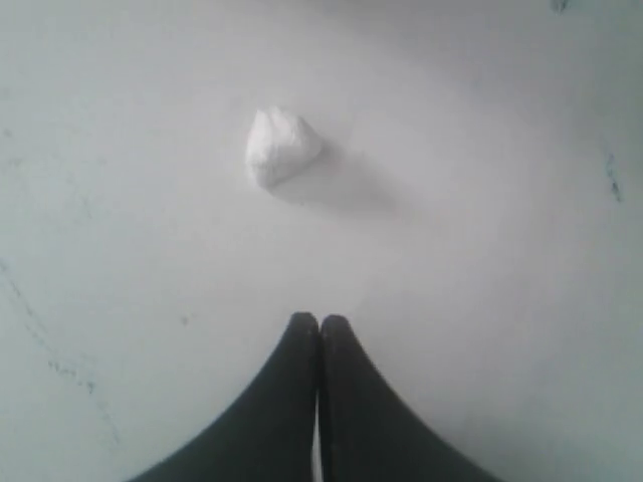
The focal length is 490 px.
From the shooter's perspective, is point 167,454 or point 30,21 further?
point 30,21

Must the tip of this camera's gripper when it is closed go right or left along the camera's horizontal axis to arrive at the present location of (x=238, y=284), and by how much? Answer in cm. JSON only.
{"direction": "left", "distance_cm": 2.4}

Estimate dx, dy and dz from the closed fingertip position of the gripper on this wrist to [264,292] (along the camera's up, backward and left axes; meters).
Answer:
(0.010, -0.027, 0.016)

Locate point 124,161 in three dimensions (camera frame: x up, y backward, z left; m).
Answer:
(0.018, -0.154, 0.061)

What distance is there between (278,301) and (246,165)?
4.4cm

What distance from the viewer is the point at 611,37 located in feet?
0.55

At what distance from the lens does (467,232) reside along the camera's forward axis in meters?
0.15

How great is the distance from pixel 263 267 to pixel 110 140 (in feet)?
0.21

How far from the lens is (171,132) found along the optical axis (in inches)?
6.16

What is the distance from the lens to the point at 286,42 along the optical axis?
16.5 centimetres

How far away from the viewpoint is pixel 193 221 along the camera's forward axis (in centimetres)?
15.1

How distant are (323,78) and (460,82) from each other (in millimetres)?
45

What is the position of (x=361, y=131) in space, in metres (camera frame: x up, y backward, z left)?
(0.028, -0.159, -0.013)

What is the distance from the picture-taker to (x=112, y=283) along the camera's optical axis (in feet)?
0.48

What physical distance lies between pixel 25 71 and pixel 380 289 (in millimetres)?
131

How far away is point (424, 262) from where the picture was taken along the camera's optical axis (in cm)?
14.8

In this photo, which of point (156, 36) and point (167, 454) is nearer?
point (167, 454)

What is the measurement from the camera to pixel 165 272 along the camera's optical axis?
147 mm

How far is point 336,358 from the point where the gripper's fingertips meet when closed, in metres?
0.03

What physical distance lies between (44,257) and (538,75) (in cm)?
16.4

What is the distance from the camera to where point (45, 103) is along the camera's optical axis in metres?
0.16

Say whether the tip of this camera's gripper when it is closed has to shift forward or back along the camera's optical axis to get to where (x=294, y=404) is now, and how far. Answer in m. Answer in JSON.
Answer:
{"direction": "back", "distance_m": 0.042}

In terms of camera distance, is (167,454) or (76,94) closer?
(167,454)

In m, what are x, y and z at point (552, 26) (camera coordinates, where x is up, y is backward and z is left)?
(0.065, -0.169, -0.079)

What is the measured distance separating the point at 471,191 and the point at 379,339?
5.4 cm
